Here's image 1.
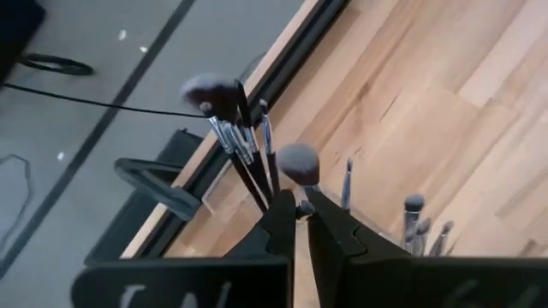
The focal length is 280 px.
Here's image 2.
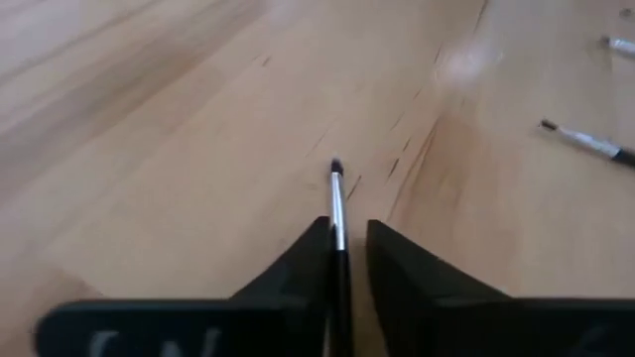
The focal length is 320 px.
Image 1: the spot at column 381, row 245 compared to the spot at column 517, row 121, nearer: the spot at column 381, row 245
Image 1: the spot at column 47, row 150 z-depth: 1.46 metres
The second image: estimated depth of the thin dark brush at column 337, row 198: 0.10 metres
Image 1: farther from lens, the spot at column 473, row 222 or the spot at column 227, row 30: the spot at column 227, row 30
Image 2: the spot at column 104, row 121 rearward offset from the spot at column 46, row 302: 0.03 metres
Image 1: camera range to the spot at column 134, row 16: 1.41 metres
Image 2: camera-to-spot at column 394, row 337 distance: 0.08 metres
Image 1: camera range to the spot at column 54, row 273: 1.36 metres
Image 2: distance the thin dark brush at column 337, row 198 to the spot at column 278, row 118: 0.04 metres
